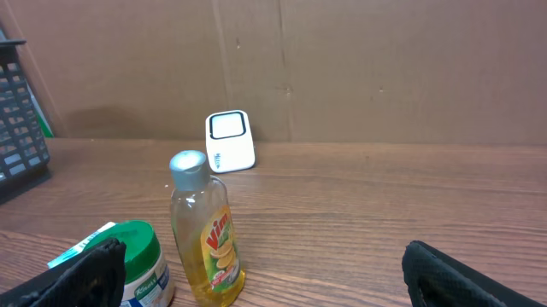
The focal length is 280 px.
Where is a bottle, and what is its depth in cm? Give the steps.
Pixel: (202, 225)
Edge pixels: (174, 235), (232, 222)
Span in the image = √((232 − 174)² + (235 − 222)²) = 59 px
True span ≈ 5.2 cm
Depth = focal length × true span ÷ span in the image = 280 × 5.2 ÷ 59 = 24.7 cm
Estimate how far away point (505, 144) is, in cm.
53.3
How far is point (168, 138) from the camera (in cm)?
77.2
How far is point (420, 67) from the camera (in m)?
0.52
